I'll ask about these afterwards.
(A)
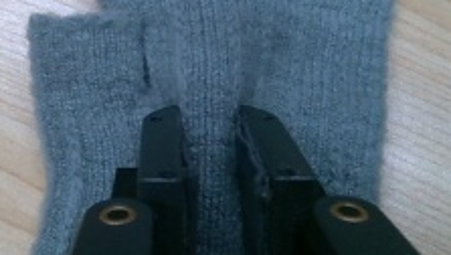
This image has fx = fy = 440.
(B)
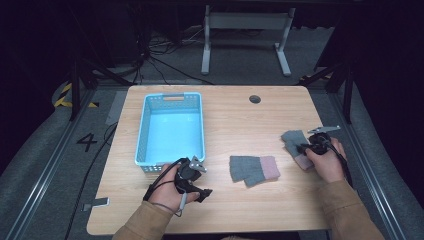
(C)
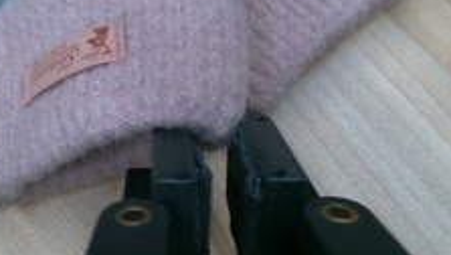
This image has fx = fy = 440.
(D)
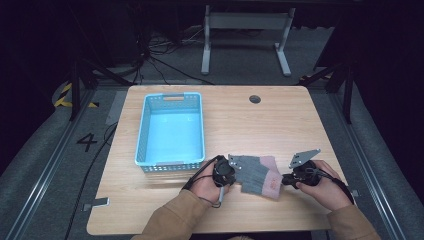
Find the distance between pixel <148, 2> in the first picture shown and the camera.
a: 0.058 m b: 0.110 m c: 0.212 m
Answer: b
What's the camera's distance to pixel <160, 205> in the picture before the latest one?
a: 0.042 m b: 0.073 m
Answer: b
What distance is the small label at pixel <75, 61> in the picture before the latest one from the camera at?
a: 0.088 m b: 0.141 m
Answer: a
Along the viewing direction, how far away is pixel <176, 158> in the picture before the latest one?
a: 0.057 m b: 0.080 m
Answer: b
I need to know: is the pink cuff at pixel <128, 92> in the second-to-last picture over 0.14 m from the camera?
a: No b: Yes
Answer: a
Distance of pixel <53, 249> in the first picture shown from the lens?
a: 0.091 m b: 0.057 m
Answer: a
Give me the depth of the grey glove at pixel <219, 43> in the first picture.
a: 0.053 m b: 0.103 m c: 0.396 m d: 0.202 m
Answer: b
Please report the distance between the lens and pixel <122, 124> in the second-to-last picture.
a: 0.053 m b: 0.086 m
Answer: b
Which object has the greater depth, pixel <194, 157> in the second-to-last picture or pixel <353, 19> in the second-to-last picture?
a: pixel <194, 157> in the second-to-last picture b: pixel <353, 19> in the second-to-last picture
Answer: b
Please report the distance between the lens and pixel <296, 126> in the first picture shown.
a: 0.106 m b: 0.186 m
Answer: a
